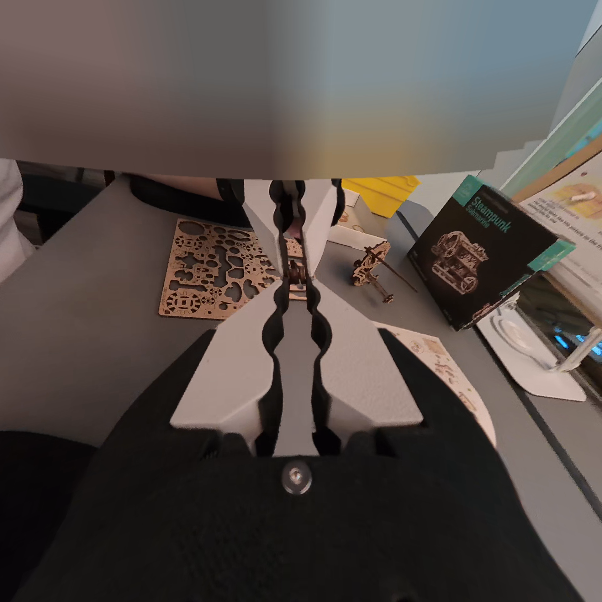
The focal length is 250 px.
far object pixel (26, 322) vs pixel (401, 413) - pixel (26, 322)
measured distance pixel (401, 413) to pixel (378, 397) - 0.7 cm
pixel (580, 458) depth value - 31.3 cm
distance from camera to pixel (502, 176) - 269.4 cm
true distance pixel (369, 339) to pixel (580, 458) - 43.2 cm
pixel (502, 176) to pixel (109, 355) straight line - 365.6 cm
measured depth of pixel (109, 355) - 19.6 cm
